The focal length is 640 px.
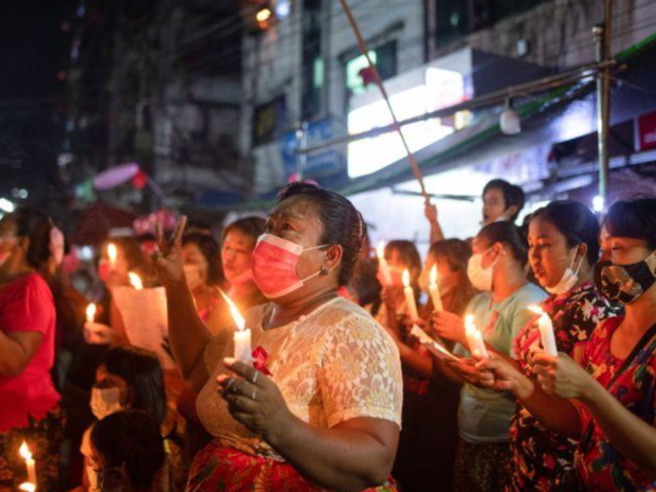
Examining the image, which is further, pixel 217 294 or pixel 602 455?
pixel 217 294

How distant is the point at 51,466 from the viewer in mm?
4359

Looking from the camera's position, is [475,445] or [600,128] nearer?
[475,445]

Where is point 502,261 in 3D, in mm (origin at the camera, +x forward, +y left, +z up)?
(4366, -1183, -108)

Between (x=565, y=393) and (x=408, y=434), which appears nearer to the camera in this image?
(x=565, y=393)

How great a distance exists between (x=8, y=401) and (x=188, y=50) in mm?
25314

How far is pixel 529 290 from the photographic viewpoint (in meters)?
4.20

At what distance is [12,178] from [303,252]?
17.8ft

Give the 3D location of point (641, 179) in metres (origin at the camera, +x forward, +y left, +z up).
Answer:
(8.80, -4.29, 0.91)

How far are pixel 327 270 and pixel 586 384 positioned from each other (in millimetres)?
1005

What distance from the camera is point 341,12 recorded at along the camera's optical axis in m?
18.1

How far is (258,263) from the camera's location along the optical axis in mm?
2488

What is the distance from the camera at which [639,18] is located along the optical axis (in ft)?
31.2

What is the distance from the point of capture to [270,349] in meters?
2.40

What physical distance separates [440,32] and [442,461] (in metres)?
11.1

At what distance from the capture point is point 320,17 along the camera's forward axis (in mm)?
19233

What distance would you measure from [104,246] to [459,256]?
14.4ft

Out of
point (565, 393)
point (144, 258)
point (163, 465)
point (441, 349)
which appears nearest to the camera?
point (565, 393)

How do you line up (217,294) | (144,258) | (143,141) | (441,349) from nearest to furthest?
(441,349) < (217,294) < (144,258) < (143,141)

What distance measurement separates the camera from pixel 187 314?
304 centimetres

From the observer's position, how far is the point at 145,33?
27992 millimetres

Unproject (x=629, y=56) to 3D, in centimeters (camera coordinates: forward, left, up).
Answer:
(519, -243, 153)

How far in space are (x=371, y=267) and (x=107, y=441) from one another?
3.29 m
